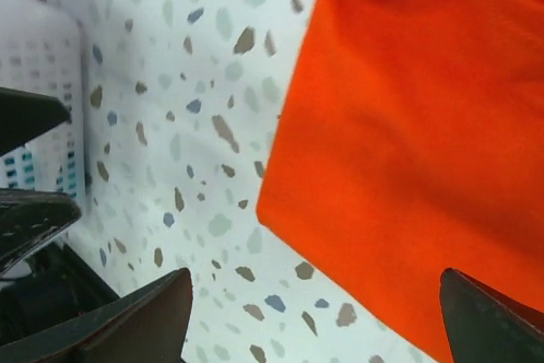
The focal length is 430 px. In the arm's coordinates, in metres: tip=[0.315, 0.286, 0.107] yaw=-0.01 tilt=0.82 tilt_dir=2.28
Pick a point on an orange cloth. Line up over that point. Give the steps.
Orange cloth: pixel (469, 126)
Where the gripper would land: (403, 228)
Error right in the image ≈ 0.027 m
Error up in the image ≈ 0.049 m
Image right, in the arm's axes = (cos(yaw), sin(yaw)) = (cos(-0.01), sin(-0.01)) = (1.000, -0.010)
Image up, in the arm's axes = (-sin(yaw), cos(yaw)) = (0.010, 1.000)
Move = error right * image right + error up * image up = 0.027 * (1.000, -0.010) + 0.049 * (0.010, 1.000) = (0.027, 0.049) m
Target = tip + move = (0.315, 0.286) + (0.027, 0.049) = (0.342, 0.335) m
Length of the move = sqrt(0.027^2 + 0.049^2) = 0.056 m
Lined up before the move (within 0.02 m)? 0.056 >= 0.02, so no
